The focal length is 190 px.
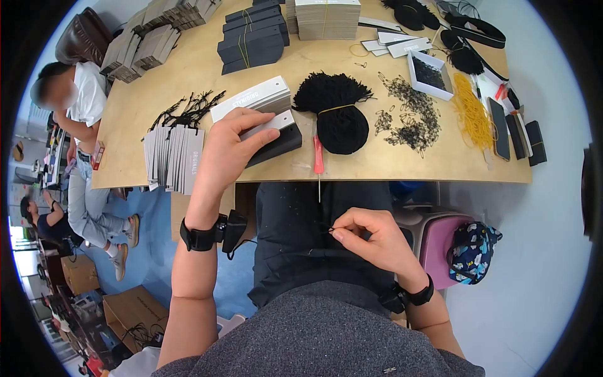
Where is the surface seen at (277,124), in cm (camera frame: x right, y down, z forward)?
(-3.6, -9.6, 25.6)

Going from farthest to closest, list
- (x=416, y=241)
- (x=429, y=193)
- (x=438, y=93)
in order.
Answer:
(x=429, y=193)
(x=416, y=241)
(x=438, y=93)

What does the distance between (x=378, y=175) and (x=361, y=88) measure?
16.6 cm

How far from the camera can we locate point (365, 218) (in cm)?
23.6

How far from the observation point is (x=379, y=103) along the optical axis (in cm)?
31.0

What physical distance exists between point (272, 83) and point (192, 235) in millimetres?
248

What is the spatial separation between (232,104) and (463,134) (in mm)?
452

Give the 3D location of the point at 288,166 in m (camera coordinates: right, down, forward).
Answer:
(-0.024, -0.044, 0.315)

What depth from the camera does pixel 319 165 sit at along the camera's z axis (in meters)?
0.306

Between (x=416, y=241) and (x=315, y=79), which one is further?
(x=416, y=241)

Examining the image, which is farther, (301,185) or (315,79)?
(301,185)

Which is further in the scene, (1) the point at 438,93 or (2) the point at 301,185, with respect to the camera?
(2) the point at 301,185

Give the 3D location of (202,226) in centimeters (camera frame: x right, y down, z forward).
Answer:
(-12.8, 4.2, 22.0)

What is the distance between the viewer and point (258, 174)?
1.048 ft

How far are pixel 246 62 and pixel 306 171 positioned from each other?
263mm

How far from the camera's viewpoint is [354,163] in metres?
0.308

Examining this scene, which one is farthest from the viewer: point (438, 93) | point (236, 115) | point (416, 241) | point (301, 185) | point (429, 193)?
point (429, 193)

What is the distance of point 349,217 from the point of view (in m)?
0.245

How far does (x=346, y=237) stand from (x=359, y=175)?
11.3 centimetres

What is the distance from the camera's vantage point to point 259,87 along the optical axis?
0.262 meters

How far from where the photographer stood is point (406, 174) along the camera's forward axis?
11.72 inches

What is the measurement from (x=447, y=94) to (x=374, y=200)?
29.5cm

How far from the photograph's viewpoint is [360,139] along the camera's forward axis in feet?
0.906
